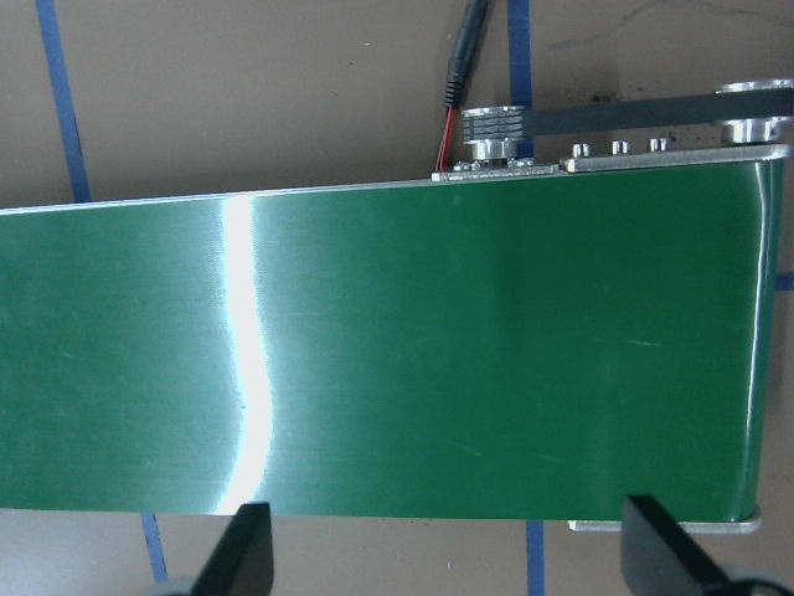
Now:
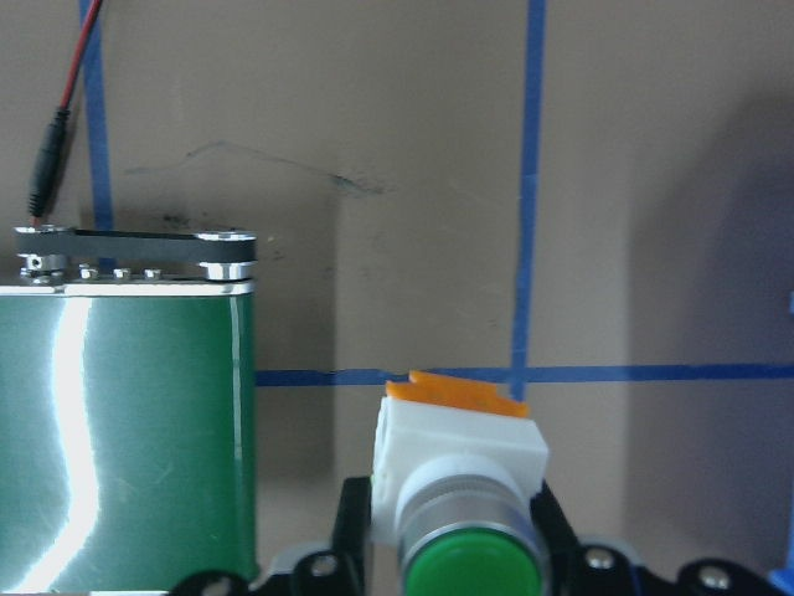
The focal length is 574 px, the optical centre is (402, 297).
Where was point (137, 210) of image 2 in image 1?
[559, 92]
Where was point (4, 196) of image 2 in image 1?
[413, 91]
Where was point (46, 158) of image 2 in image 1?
[466, 39]
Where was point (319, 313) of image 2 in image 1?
hidden
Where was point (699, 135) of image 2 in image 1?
out of view
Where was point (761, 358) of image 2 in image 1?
out of view
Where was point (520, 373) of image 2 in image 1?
out of view
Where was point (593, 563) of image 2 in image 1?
on the gripper
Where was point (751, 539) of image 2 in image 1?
out of view
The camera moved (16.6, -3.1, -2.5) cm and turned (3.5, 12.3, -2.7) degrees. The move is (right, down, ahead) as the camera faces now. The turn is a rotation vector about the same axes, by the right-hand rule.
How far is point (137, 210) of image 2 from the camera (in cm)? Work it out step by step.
Same point in image 1: (559, 92)
Lens distortion: small
With the camera's turn undone = (559, 92) rotated by (-3.5, -12.3, 2.7) degrees = (438, 142)
Disparity in x = 438 - 137 = 301 px
Pixels from centre = 438 - 402 = 36 px
Depth = (focal length * move right - pixels from centre * move ahead) / disparity = (574 * 16.6 - 36 * (-2.5)) / 301 = (9528.4 - (-90)) / 301 = 9618.4 / 301 = 32.0 cm
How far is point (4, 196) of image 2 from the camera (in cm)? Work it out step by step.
Same point in image 1: (413, 91)
Lens distortion: small
With the camera's turn undone = (413, 91) rotated by (-3.5, -12.3, 2.7) degrees = (298, 125)
Disparity in x = 298 - 4 = 294 px
Pixels from centre = 298 - 402 = -104 px
Depth = (focal length * move right - pixels from centre * move ahead) / disparity = (574 * 16.6 - (-104) * (-2.5)) / 294 = (9528.4 - 260) / 294 = 9268.4 / 294 = 31.5 cm
